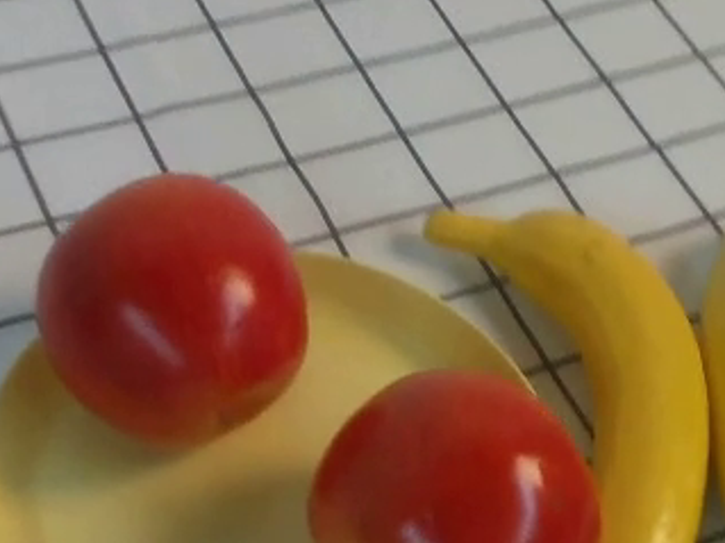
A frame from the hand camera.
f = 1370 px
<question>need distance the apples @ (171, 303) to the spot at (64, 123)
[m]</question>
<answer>0.179</answer>
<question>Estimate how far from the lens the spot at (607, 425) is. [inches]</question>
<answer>17.5</answer>
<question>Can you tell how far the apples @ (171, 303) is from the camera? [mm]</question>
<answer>390</answer>
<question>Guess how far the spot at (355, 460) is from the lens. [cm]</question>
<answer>37.8</answer>
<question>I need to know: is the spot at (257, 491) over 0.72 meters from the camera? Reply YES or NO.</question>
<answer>NO</answer>
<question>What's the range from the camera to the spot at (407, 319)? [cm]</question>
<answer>47.8</answer>
